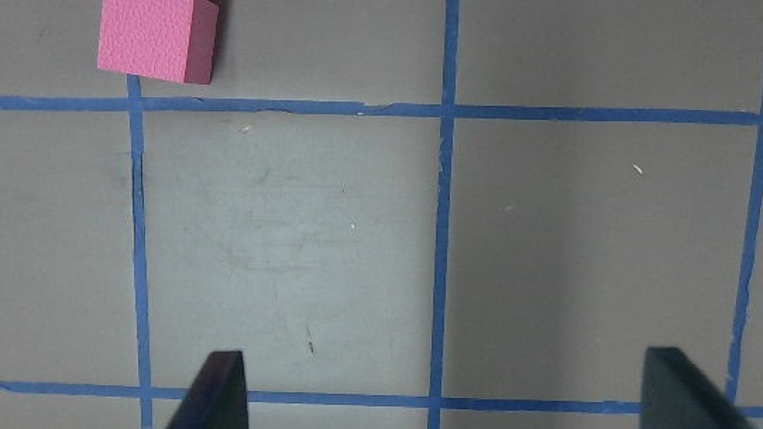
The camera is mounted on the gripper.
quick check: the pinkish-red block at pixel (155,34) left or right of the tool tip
left
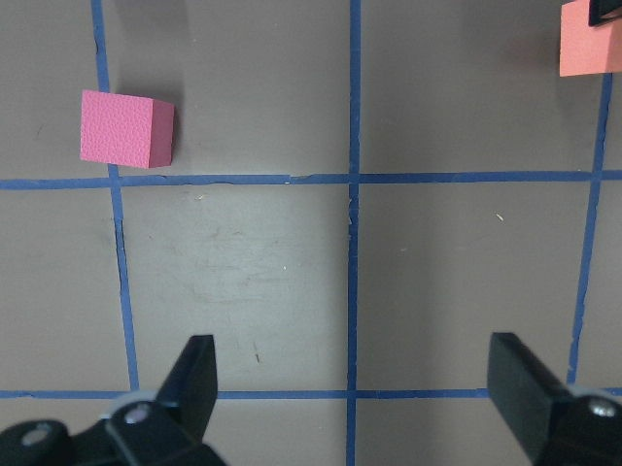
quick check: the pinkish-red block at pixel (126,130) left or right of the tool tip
left
